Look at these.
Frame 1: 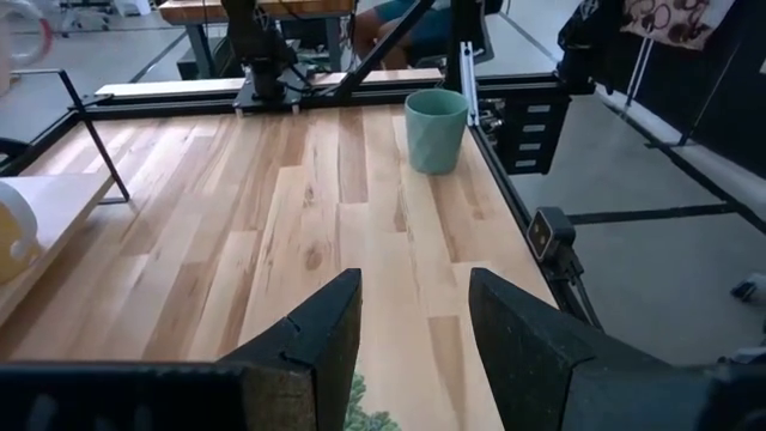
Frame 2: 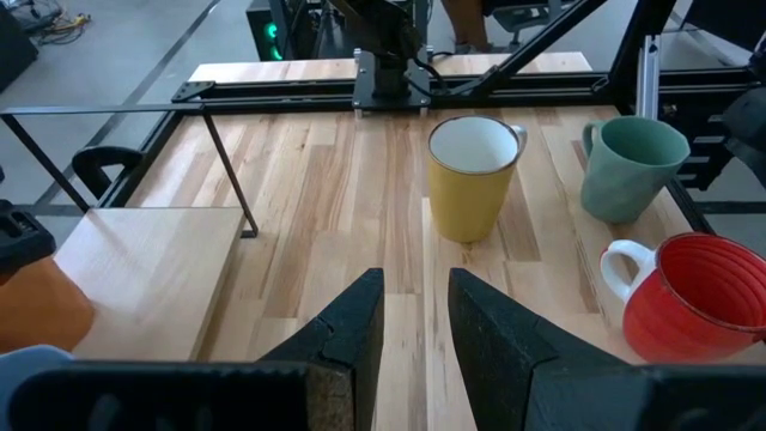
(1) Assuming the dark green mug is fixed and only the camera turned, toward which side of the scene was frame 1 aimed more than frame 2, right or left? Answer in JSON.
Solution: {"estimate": "right"}
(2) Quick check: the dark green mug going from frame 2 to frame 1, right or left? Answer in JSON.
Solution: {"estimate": "left"}
